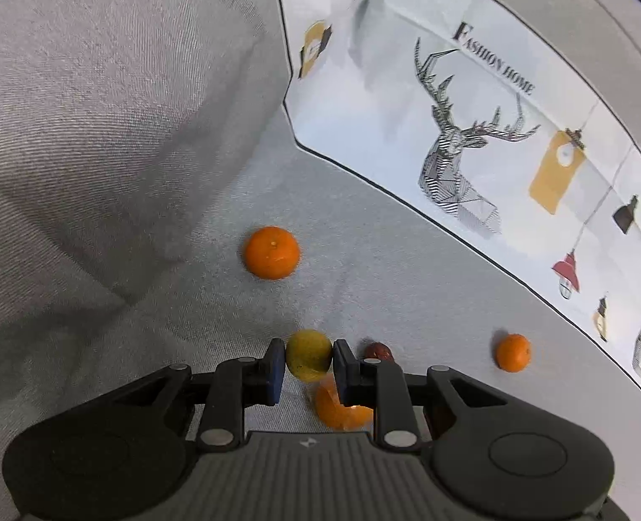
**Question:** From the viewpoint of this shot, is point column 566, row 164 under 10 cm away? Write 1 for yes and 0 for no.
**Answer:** 0

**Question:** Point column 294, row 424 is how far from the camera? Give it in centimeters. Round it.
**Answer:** approximately 18 cm

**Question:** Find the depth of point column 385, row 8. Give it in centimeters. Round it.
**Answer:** approximately 27 cm

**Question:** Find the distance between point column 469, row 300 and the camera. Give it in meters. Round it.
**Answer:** approximately 0.28 m

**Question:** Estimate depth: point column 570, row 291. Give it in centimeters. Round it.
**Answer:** approximately 35 cm

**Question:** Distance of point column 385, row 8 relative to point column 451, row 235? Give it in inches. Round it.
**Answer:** approximately 11 in

